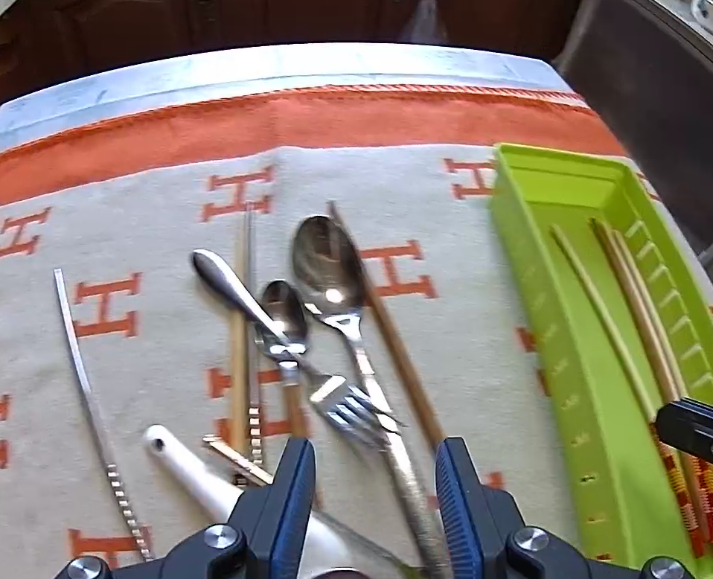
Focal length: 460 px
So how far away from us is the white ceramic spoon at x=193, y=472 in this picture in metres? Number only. 0.186
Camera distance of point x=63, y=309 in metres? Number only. 0.239
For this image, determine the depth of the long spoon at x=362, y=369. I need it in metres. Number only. 0.230
